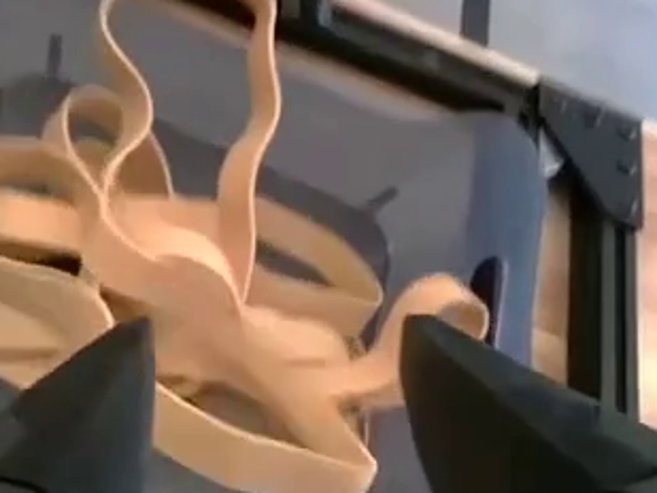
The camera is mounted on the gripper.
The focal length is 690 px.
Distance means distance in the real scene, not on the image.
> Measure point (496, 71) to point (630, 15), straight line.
175.1 cm.
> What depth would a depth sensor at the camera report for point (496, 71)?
35.0 cm.
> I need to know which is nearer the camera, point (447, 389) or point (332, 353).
Point (447, 389).
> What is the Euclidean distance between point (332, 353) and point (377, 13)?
19.4 cm.
